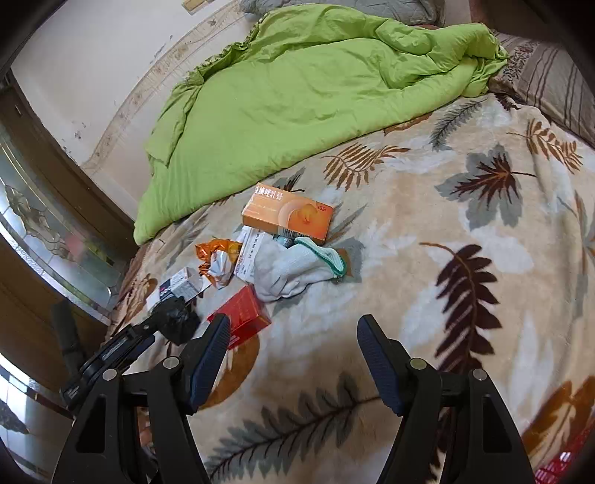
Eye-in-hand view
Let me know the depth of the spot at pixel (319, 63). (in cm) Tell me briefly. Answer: Along the camera's viewing axis, the spot at pixel (319, 63) is 41.9cm out.
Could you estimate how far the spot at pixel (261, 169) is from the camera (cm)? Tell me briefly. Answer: The estimated depth of the spot at pixel (261, 169) from the camera is 48.1cm.
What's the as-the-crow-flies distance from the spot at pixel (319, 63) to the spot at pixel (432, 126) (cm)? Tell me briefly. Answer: The Euclidean distance from the spot at pixel (319, 63) to the spot at pixel (432, 126) measures 33.1cm.
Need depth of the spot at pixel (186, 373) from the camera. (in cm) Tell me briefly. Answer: Looking through the camera, the spot at pixel (186, 373) is about 7.1cm away.
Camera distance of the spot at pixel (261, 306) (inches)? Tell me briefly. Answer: Seen from the camera, the spot at pixel (261, 306) lies at a depth of 9.9in.
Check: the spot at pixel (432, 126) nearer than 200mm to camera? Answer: No.
